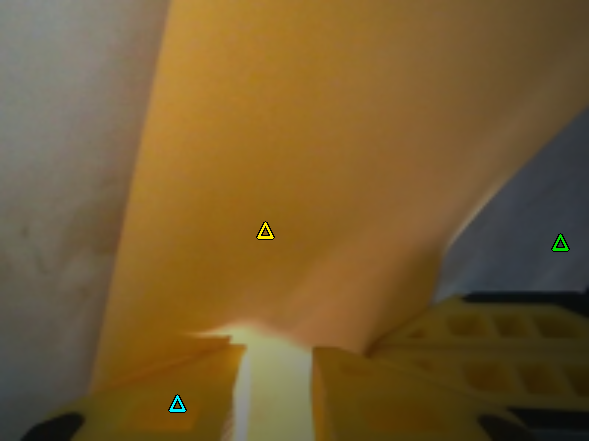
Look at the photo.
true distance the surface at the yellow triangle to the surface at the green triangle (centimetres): 16.2
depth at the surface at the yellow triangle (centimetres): 8.5
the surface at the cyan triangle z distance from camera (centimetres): 7.3
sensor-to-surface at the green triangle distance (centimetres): 19.6
